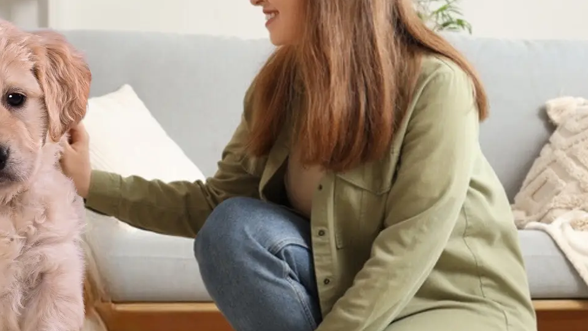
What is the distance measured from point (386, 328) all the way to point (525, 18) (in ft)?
8.39

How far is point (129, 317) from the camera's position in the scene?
86.2 inches

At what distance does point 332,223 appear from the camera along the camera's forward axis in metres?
1.68

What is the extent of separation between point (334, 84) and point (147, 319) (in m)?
0.82

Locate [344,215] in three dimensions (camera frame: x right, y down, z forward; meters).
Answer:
(0.07, 0.08, 1.69)

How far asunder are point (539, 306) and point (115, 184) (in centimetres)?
102

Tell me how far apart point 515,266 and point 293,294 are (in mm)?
360

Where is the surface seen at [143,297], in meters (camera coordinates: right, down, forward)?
(-0.30, 0.27, 2.24)

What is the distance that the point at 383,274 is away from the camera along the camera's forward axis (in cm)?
158

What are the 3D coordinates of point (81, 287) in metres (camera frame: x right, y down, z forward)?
(-0.28, 0.16, 1.45)

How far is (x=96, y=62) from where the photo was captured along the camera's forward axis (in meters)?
2.83

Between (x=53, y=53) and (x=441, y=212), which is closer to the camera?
(x=53, y=53)

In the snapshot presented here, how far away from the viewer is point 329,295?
1673mm

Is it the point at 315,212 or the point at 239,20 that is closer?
the point at 315,212

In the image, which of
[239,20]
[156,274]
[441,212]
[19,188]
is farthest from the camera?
[239,20]

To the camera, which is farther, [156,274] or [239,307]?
[156,274]

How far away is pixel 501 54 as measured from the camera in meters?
3.03

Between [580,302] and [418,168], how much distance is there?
0.93 meters

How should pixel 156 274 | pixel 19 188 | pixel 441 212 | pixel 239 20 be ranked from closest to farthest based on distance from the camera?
pixel 19 188, pixel 441 212, pixel 156 274, pixel 239 20

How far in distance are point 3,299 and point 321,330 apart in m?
0.46

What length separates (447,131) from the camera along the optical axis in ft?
5.36

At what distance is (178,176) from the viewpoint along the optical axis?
252cm

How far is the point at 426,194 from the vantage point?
5.27 ft
